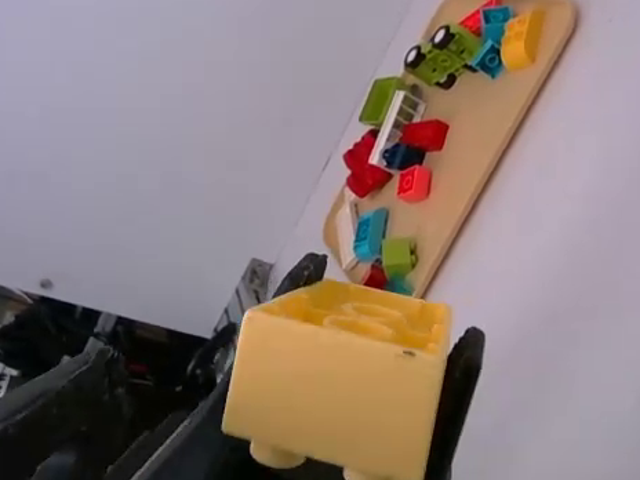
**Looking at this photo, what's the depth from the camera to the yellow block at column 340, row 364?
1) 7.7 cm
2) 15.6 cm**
1

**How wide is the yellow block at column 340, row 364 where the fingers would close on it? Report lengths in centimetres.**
3.0 cm

